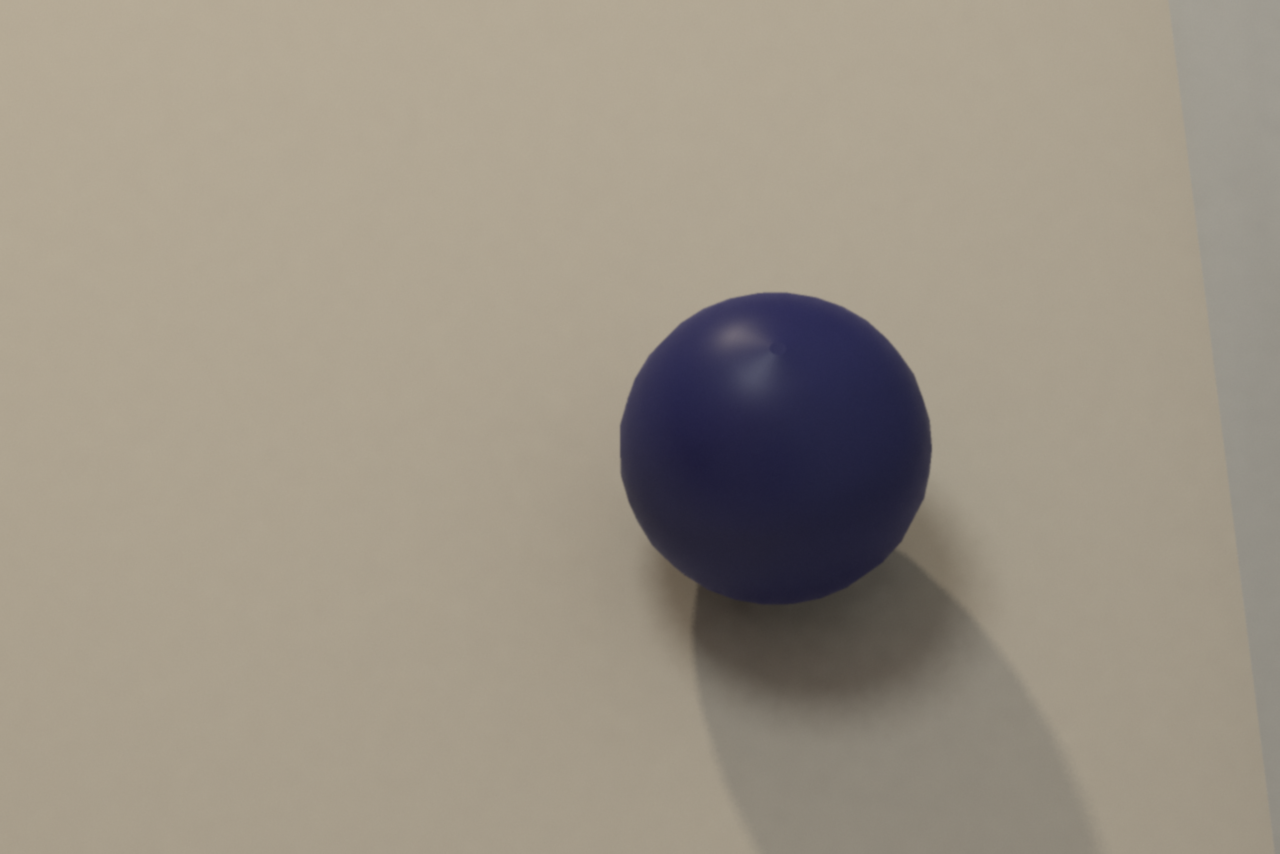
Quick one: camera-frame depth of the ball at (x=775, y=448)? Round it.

0.49 m

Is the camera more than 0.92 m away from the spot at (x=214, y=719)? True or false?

false

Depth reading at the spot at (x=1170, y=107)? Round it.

0.59 m

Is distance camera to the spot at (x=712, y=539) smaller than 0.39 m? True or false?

false

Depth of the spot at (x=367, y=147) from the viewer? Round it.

0.59 m

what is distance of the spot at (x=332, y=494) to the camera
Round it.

0.54 m

